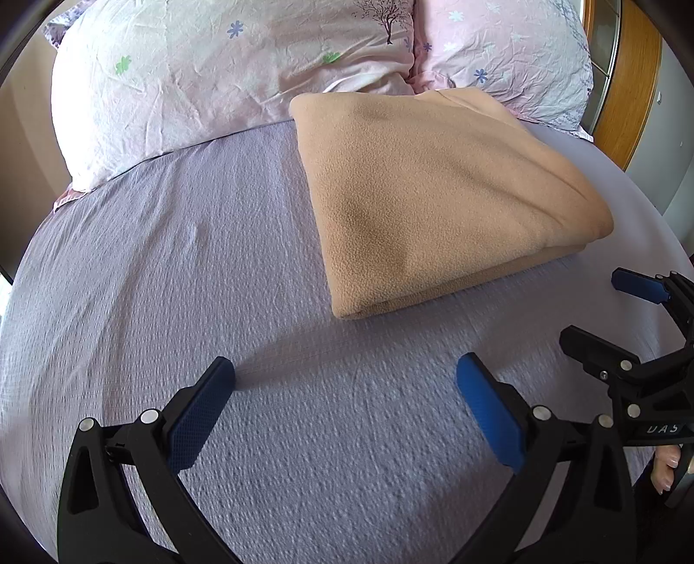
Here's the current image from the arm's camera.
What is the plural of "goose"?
Geese
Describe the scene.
A folded tan cloth lies on a bed covered with a greyish-purple sheet, with light patterned pillows at the far end. Black gripper jaws with blue pads reach in from the bottom, and another black gripper and part of a hand show at the right edge.
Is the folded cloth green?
No, the folded cloth is tan.
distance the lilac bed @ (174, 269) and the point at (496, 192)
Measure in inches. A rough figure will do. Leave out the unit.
8
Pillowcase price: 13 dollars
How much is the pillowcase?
The pillowcase costs 13 dollars.
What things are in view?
A bed with a greyish-purple sheet, patterned pillows, a folded tan cloth, black grippers with blue pads, and part of a hand.
